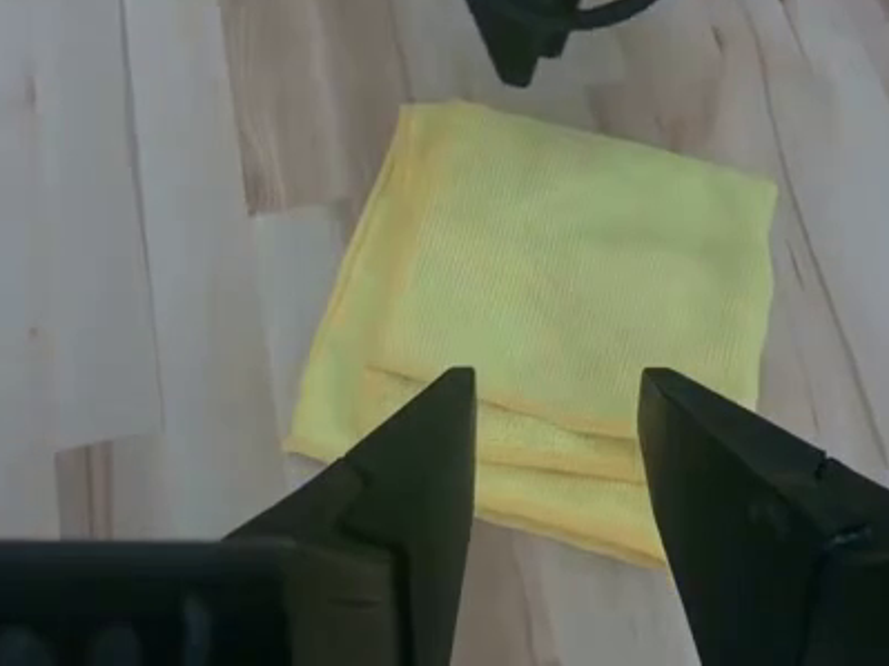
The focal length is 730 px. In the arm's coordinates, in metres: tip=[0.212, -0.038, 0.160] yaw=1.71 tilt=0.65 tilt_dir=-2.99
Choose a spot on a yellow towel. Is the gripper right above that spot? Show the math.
Yellow towel: pixel (555, 266)
Where the gripper would land: (522, 448)
Offset right in the image ≈ 0.014 m
Offset up in the image ≈ 0.074 m
Image right, in the arm's axes = (cos(yaw), sin(yaw)) = (cos(1.71), sin(1.71)) = (-0.139, 0.990)
Image up, in the arm's axes = (-sin(yaw), cos(yaw)) = (-0.990, -0.139)
Move = offset right × image right + offset up × image up = 0.014 × (-0.139, 0.990) + 0.074 × (-0.990, -0.139) = (-0.075, 0.004) m
New position = tip + move = (0.212, -0.038) + (-0.075, 0.004) = (0.137, -0.034) m
Length of the move = √((-0.075)² + 0.004²) = 0.075 m
Lined up (within 0.02 m)? 0.075 ≥ 0.02, so no
